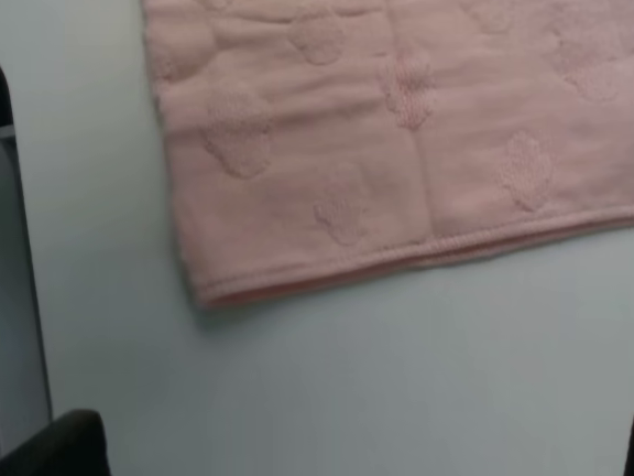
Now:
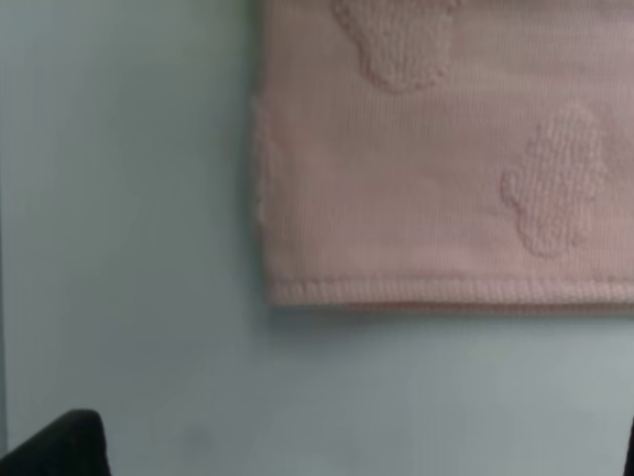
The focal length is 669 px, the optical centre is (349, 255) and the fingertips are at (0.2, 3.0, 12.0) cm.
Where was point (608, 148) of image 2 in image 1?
[366, 181]
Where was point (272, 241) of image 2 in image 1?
[192, 269]
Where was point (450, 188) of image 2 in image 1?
[287, 221]
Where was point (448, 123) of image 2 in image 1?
[279, 186]
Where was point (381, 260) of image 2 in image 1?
[255, 265]
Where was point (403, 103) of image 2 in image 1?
[251, 182]
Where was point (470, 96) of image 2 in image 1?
[287, 170]
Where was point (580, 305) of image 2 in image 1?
[374, 267]
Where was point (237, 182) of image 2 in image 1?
[169, 243]
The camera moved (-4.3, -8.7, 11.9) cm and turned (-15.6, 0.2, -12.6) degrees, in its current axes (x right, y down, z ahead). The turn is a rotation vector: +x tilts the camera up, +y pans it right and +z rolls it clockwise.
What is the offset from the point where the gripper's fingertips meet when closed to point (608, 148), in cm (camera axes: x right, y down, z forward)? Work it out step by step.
In image 1: (366, 181)
Lens distortion: small
With the camera's turn undone = (366, 181) rotated by (15.6, -0.2, 12.6) degrees = (403, -7)
Disparity in x = 403 − 608 = -205 px
Pixels from centre = 403 − 349 = 54 px
Depth = (focal length × move right − pixels from centre × move ahead) ÷ disparity = (669 × (-4.3) − 54 × 11.9) ÷ (-205) = (-2876.7 − 642.6) ÷ (-205) = -3519.3 ÷ (-205) = 17.2 cm
Right of the camera = (x − centre x) × depth ÷ focal length = (608 − 349) × 17.2 ÷ 669 = 6.7 cm
Down from the camera = (y − centre y) × depth ÷ focal length = (148 − 255) × 17.2 ÷ 669 = -2.8 cm
Offset = (right, down, depth) − fingertips = (6.7, -2.8, 17.2) − (0.2, 3.0, 12.0) = (6.5, -5.8, 5.2) cm
Between the fingers? no
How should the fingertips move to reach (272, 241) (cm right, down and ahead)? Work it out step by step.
In image 1: (192, 269)
Lens distortion: small
With the camera's turn undone = (192, 269) rotated by (15.6, -0.2, 12.6) degrees = (205, 48)
Disparity in y = 48 − 241 = -193 px
Pixels from centre = 48 − 255 = -207 px
Depth = (focal length × move down − pixels from centre × move ahead) ÷ disparity = (669 × (-8.7) − (-207) × 11.9) ÷ (-193) = (-5820.3 − (-2463.3)) ÷ (-193) = -3357 ÷ (-193) = 17.4 cm
Right of the camera = (x − centre x) × depth ÷ focal length = (272 − 349) × 17.4 ÷ 669 = -2.0 cm
Down from the camera = (y − centre y) × depth ÷ focal length = (241 − 255) × 17.4 ÷ 669 = -0.4 cm
Offset = (right, down, depth) − fingertips = (-2.0, -0.4, 17.4) − (0.2, 3.0, 12.0) = (-2.2, -3.4, 5.4) cm
Between the fingers? no
